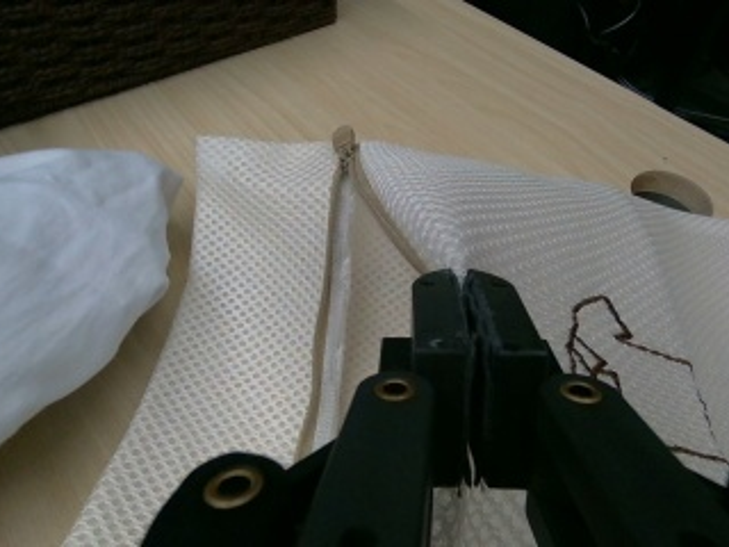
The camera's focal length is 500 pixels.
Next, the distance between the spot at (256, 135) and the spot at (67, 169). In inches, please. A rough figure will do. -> Straight line: 5 inches.
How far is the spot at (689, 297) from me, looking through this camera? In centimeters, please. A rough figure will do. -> Roughly 23 centimeters.
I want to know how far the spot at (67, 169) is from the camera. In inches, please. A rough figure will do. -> It's 8 inches away.
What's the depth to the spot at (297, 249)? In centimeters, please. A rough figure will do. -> I'd estimate 22 centimeters.
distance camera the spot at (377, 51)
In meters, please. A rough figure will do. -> I'd say 0.39 meters.
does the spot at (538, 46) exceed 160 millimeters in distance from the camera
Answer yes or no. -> Yes.
